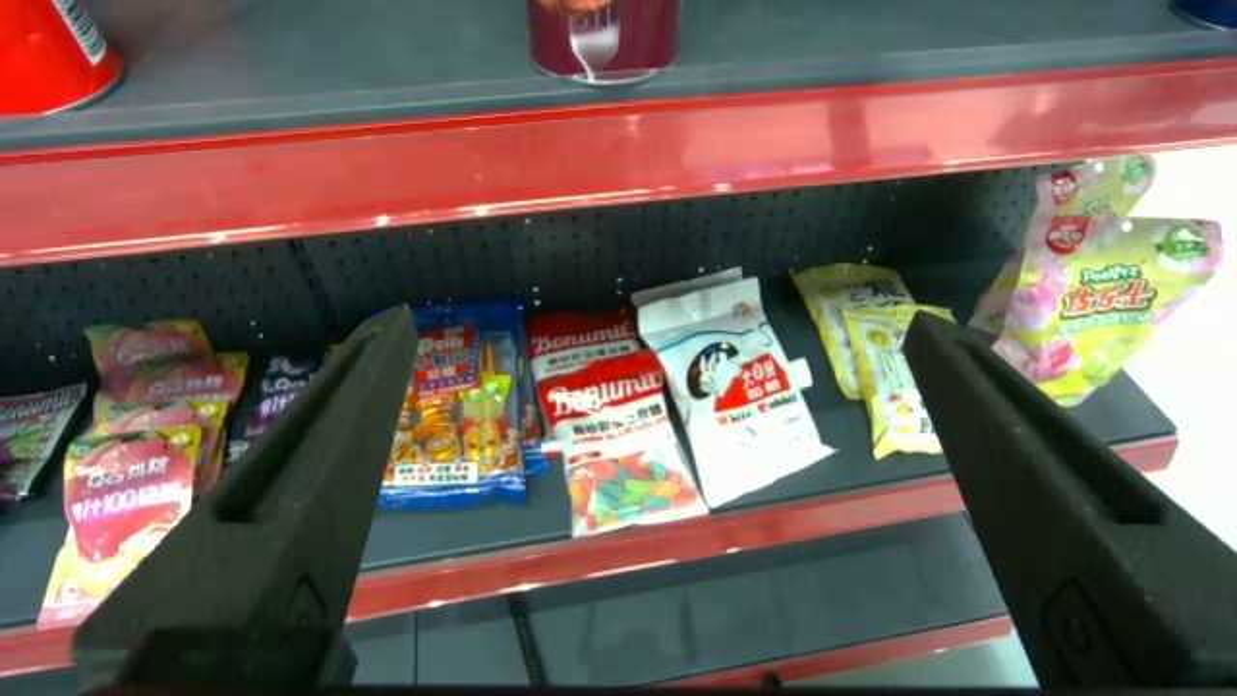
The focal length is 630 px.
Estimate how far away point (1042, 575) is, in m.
0.091
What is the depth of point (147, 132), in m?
0.234
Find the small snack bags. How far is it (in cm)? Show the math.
Position in the image: (725, 387)
Endpoints: (675, 401), (785, 357)
Apparent span = sqrt((785 - 675)^2 + (401 - 357)^2) = 118 px
True span ≈ 12.4 cm
Depth = focal length * true span / apparent span = 630 * 12.4 / 118 = 66.2 cm
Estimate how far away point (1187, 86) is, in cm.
28.1
